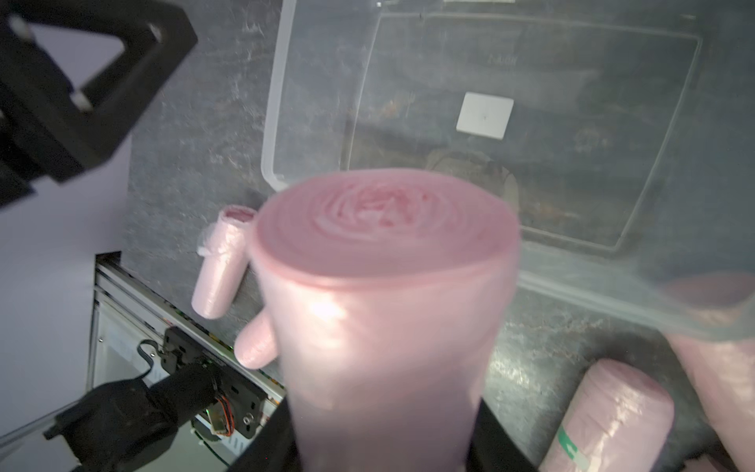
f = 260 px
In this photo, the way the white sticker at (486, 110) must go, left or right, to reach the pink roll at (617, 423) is right.
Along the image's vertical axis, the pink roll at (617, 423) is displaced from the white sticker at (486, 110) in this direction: down.
